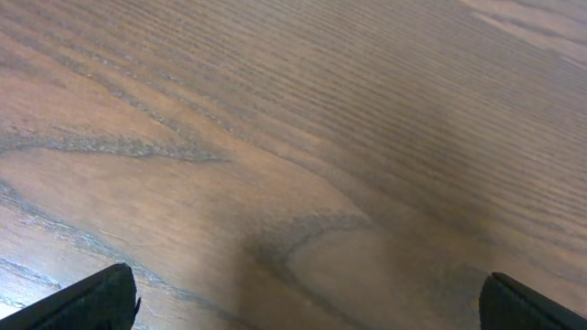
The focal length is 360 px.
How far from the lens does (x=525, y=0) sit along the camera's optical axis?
27.7cm

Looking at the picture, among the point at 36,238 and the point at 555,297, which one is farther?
the point at 555,297

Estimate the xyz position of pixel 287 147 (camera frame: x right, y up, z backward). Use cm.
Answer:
(-0.3, 0.9, -19.1)

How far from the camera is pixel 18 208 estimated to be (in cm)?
15.6

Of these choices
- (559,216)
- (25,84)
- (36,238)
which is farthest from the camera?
(559,216)

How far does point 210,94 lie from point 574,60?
272mm

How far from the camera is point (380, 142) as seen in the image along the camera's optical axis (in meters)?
0.20

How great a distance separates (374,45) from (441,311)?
0.527 feet

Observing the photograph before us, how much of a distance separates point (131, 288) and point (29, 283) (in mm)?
84

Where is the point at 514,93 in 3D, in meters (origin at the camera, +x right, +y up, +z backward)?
(0.152, 0.049, -0.238)

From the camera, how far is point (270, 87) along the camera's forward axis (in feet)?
0.66

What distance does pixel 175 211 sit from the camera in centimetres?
16.8

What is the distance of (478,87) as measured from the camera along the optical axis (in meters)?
0.23

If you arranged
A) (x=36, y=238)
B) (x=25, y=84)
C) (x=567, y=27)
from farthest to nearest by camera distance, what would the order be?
(x=567, y=27) → (x=25, y=84) → (x=36, y=238)

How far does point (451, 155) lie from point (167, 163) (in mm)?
159

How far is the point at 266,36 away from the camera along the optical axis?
21.3cm

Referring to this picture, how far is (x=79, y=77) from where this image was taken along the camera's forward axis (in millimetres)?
182

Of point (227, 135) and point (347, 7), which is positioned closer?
point (227, 135)

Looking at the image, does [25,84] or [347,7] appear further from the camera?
[347,7]

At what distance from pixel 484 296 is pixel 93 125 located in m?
0.18

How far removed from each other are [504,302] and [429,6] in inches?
9.01

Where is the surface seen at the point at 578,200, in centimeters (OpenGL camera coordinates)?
(17.9, -2.2, -21.6)

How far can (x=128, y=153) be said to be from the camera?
17.3cm
